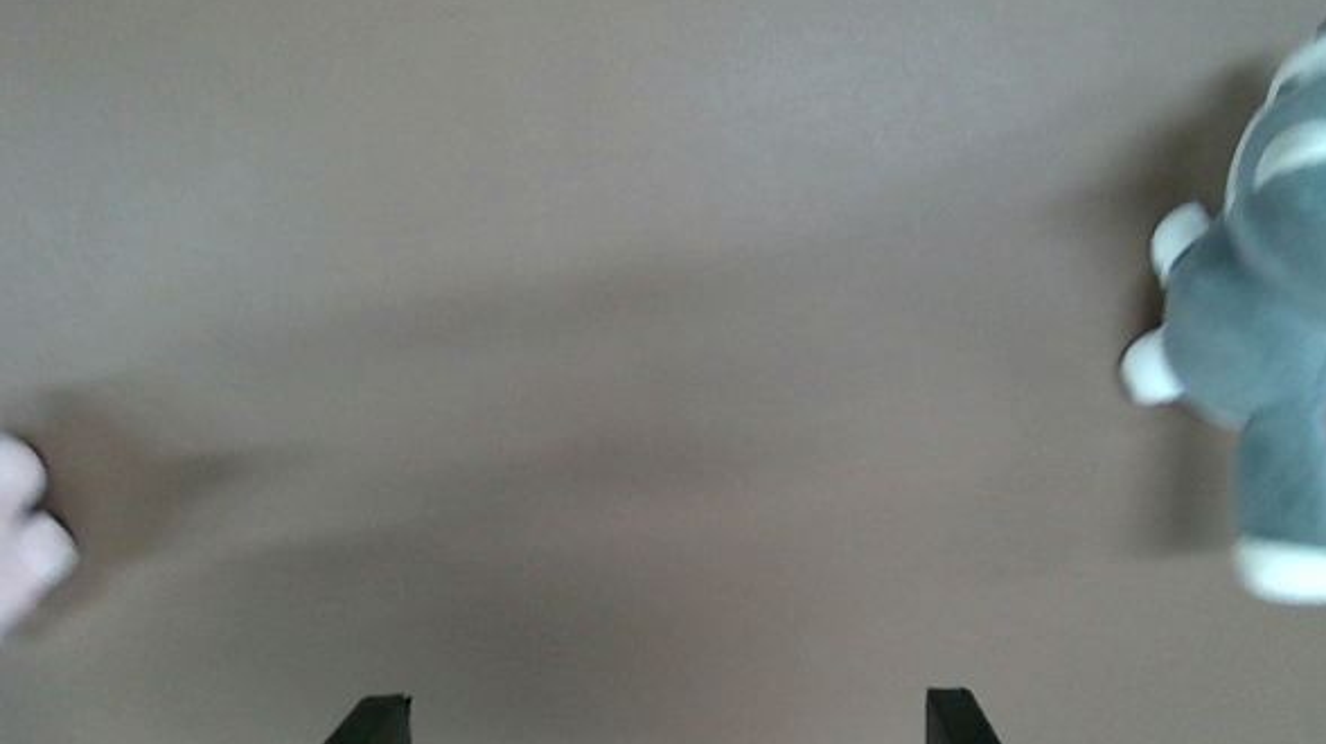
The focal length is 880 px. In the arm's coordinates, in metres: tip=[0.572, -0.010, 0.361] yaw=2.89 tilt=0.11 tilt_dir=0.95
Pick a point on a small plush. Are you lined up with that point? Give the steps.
Small plush: pixel (1286, 287)
Spot straight below the gripper: (726, 351)
Gap right in the image ≈ 0.261 m
Gap up in the image ≈ 0.048 m
Image right, in the arm's axes = (cos(yaw), sin(yaw)) = (cos(2.89), sin(2.89)) = (-0.969, 0.249)
Image up, in the arm's axes = (-sin(yaw), cos(yaw)) = (-0.249, -0.969)
Move = gap right × image right + gap up × image up = 0.261 × (-0.969, 0.249) + 0.048 × (-0.249, -0.969) = (-0.265, 0.018) m
Goal = tip + move = (0.572, -0.010) + (-0.265, 0.018) = (0.307, 0.008) m
Length of the move = √((-0.265)² + 0.018²) = 0.266 m
Lined up (within 0.02 m)? 0.266 ≥ 0.02, so no
